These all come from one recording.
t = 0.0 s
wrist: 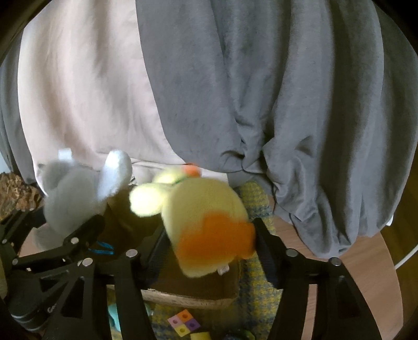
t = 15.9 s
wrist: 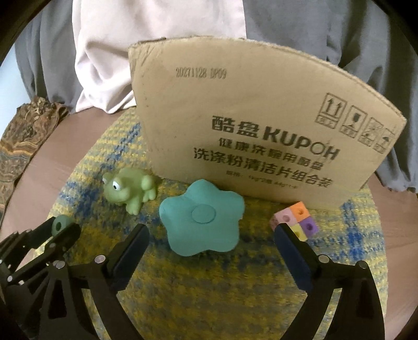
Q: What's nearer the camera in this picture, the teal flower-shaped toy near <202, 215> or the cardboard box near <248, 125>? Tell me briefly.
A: The cardboard box is nearer the lens.
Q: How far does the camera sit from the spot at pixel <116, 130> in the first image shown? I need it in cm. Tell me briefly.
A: I'd say 29 centimetres.
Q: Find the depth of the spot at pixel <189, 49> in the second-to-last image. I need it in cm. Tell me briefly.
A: Estimated at 19 centimetres.
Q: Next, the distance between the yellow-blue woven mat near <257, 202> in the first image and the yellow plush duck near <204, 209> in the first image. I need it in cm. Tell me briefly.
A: Around 34 centimetres.
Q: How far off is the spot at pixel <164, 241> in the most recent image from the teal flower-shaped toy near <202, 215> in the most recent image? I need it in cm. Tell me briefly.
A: Around 5 centimetres.
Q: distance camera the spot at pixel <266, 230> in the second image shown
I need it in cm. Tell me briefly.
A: Roughly 15 centimetres from the viewpoint.
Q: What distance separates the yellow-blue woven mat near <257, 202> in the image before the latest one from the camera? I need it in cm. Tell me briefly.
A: Around 41 centimetres.
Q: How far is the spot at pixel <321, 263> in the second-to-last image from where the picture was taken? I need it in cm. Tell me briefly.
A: Close to 6 centimetres.
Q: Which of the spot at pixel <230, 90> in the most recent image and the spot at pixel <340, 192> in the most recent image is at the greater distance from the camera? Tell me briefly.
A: The spot at pixel <340, 192> in the most recent image is the more distant one.
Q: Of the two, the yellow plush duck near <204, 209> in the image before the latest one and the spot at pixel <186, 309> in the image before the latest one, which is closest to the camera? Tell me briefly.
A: The yellow plush duck near <204, 209> in the image before the latest one, it seems.
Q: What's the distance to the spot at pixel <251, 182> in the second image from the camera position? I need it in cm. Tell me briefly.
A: I'd say 15 centimetres.
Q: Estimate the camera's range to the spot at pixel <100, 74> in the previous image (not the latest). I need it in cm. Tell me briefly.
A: Estimated at 20 centimetres.
